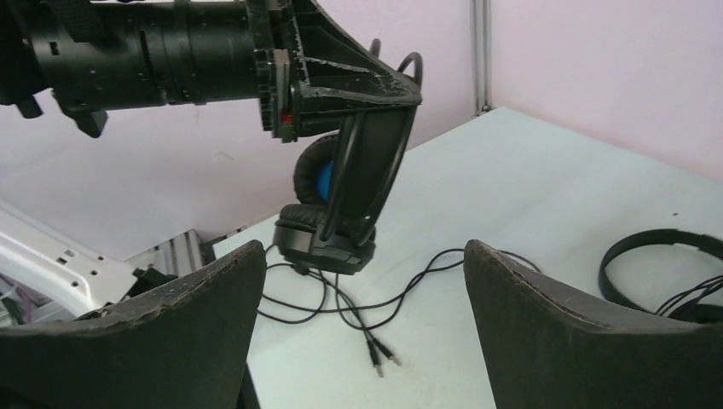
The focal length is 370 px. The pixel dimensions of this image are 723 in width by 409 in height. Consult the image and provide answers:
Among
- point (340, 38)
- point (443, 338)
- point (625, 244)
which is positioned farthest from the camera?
point (625, 244)

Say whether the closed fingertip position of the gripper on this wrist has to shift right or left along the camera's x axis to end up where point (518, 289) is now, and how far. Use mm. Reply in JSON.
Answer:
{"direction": "right", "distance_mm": 41}

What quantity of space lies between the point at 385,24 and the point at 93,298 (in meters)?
0.651

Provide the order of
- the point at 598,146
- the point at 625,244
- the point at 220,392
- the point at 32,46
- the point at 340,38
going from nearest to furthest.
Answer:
the point at 220,392 → the point at 32,46 → the point at 340,38 → the point at 625,244 → the point at 598,146

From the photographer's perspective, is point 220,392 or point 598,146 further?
point 598,146

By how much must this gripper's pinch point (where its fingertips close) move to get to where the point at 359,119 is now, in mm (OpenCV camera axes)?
(-3, -72, 82)

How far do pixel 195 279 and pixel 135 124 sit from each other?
61.7 centimetres

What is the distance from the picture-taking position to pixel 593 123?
67.8 centimetres

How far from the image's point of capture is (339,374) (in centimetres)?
42.9

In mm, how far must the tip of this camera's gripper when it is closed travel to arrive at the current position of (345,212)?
109

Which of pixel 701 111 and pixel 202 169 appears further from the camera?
pixel 202 169

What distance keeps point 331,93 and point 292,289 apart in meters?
0.400

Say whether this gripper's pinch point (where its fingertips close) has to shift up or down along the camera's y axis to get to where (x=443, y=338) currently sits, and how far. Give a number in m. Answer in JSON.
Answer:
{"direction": "down", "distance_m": 0.141}

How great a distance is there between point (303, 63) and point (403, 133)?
7.6 cm

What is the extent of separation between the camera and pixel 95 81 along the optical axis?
0.619 feet

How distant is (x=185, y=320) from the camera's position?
0.277 ft

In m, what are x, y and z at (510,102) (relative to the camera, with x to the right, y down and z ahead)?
(0.334, -0.235, 0.837)

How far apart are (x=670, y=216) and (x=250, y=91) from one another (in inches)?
22.62

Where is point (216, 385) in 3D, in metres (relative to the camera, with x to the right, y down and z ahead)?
(-0.041, 0.050, 0.101)

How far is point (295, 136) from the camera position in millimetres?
241

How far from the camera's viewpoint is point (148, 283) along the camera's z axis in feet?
1.324

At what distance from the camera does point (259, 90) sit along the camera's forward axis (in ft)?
0.668

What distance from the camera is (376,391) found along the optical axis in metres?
0.405

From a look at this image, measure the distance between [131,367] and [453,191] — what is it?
61.9 centimetres

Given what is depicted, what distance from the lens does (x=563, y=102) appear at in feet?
2.345

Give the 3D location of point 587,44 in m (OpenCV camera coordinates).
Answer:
(0.383, -0.276, 0.624)
